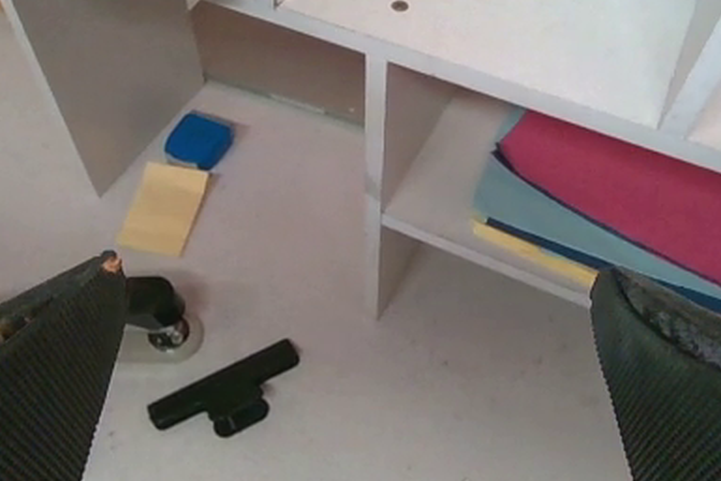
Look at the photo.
> Set the gripper width for the yellow sticky note @ (163, 210): how wide is it (cm)? Format: JSON
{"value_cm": 5.0}
> I'd like the real length of the yellow sticky note @ (163, 210), please. In cm, please. Format: JSON
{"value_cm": 7.3}
> What's the distance to the yellow sticky note @ (163, 210) from the camera position (cm)? Format: JSON
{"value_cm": 57.0}
